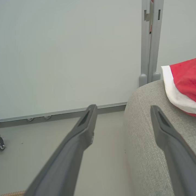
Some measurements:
point <162, 10> distance to camera (inches): 20
depth of point <47, 96> (inches): 30
nearest to cam (point <4, 61>|point <189, 119>): point <189, 119>
point <128, 62> z distance from camera (inches): 25
point <189, 119> ↔ point <186, 25> distance (inches): 20
camera range to point <186, 25> (inches): 21
camera range to point <129, 29> (inches): 22
